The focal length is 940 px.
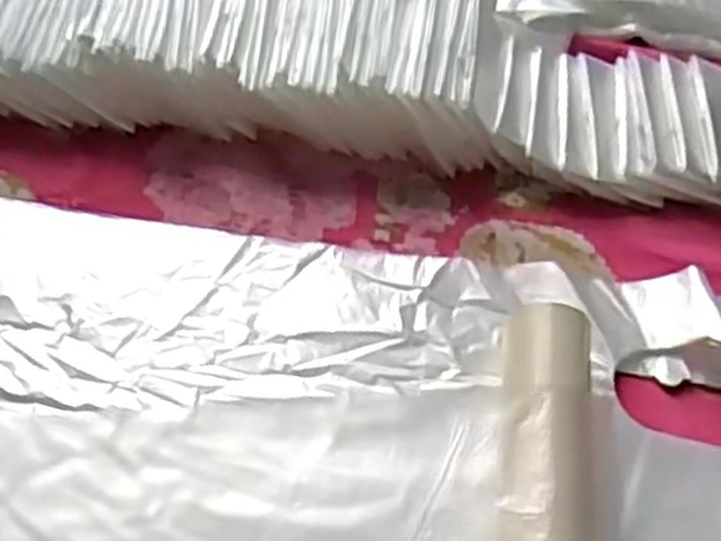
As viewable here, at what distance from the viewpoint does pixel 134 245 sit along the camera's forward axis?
1.519 feet

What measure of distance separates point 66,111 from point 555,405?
0.292 meters

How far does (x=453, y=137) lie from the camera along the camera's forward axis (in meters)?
0.498

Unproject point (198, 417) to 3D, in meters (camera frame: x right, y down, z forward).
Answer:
(-0.073, 0.066, 0.409)

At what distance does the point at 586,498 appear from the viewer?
1.243 feet

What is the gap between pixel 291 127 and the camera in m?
0.496

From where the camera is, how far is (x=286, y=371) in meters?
0.429

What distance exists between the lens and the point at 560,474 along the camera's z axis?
37.6cm

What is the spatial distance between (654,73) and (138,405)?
33.6 centimetres

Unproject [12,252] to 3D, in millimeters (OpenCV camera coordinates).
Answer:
(-169, -8, 450)

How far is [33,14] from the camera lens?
0.494 m

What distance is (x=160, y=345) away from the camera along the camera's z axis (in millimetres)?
431

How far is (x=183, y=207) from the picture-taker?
481mm

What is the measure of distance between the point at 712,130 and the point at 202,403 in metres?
0.308

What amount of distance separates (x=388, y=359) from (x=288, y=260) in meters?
0.073

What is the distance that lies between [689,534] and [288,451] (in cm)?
17.7

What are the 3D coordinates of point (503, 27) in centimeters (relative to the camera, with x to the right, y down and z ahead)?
(8.0, -13.5, 55.0)
